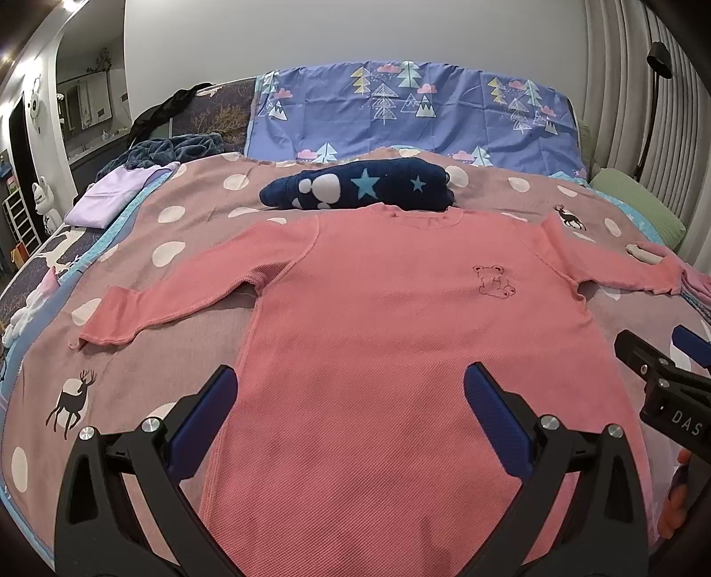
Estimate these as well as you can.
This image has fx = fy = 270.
The spot at pixel (545, 227) and the spot at pixel (529, 135): how much farther off is the second one?
A: 11.7 inches
B: 53.0 inches
C: 19.4 inches
D: 32.1 inches
C
Where along the depth axis is the spot at pixel (317, 452), counting from the camera?
A: 6.4 inches
B: 10.1 inches
A
What is the distance between the camera and the spot at pixel (535, 103)?
A: 46.1 inches
B: 31.8 inches
B
